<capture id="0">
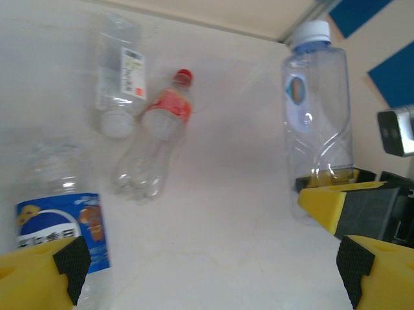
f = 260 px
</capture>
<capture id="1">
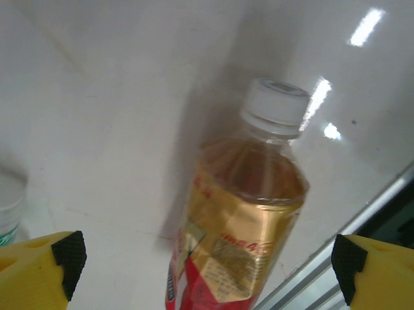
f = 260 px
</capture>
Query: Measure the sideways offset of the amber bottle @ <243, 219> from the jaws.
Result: 0.6 inches right
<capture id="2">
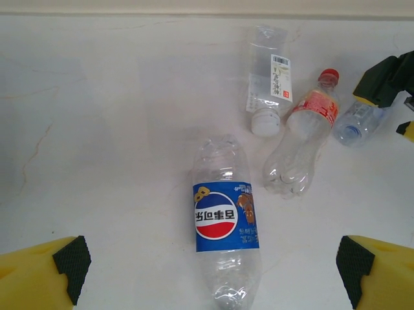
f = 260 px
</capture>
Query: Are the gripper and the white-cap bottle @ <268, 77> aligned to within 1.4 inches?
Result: no
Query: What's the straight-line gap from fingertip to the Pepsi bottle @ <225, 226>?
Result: 7.4 inches
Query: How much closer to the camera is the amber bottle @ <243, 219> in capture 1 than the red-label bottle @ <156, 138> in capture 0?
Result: 10.1 inches
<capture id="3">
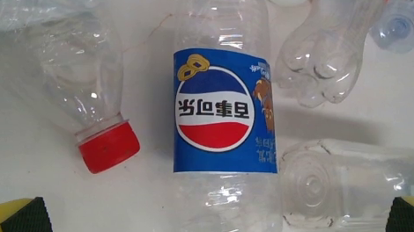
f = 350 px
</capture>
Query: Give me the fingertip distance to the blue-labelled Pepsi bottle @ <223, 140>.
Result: 4.3 inches
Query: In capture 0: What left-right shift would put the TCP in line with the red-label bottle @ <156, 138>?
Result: 3.1 inches left
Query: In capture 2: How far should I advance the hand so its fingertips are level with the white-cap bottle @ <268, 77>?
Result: 12.7 inches
